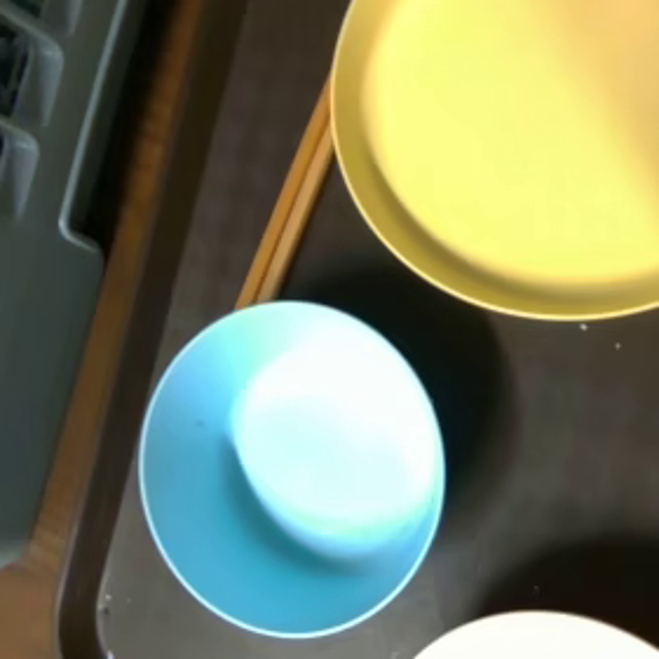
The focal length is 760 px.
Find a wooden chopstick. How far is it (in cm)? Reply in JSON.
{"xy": [313, 153], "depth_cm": 32.3}
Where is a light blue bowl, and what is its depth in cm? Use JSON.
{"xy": [291, 456], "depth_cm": 31.8}
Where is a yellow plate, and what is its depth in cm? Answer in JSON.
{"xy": [606, 90], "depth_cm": 28.1}
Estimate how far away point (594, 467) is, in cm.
27.7
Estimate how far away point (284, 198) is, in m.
0.324
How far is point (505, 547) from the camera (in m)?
0.286
